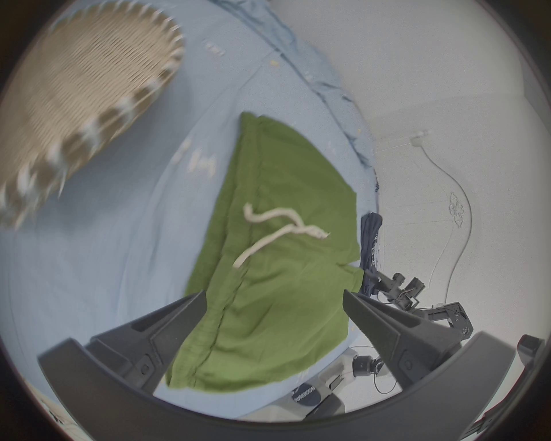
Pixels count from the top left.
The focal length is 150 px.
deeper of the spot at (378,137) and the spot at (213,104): The spot at (378,137)
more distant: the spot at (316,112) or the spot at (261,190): The spot at (316,112)
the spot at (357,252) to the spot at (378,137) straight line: 136 centimetres
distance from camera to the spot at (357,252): 49 centimetres
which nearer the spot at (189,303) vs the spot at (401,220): The spot at (189,303)
